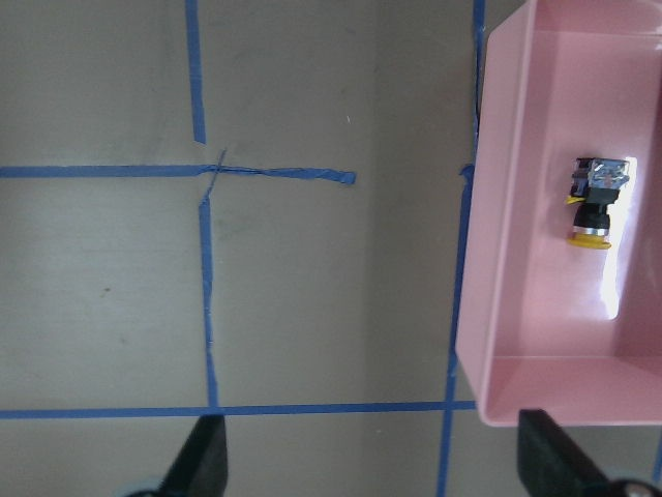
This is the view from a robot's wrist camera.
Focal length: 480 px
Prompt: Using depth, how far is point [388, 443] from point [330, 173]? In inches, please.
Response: 11.1 inches

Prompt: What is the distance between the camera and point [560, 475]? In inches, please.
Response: 4.6 inches

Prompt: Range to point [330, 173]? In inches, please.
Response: 16.7 inches

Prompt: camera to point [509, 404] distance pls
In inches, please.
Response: 15.5 inches

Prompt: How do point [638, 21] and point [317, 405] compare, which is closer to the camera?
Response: point [638, 21]

